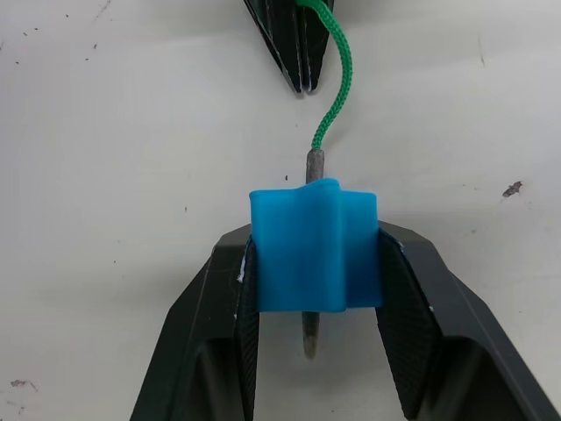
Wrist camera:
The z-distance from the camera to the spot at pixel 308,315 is 92 mm.
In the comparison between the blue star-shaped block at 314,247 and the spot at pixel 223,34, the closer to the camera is the blue star-shaped block at 314,247.
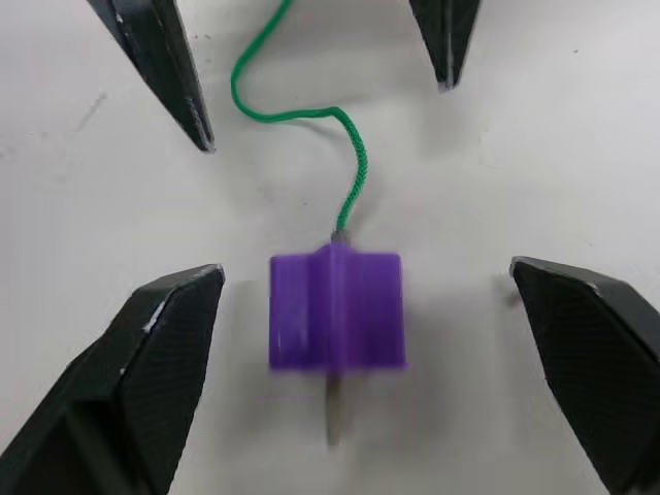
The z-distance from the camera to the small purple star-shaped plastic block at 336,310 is 86 mm.
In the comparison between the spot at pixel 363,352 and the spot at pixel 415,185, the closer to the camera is the spot at pixel 363,352.
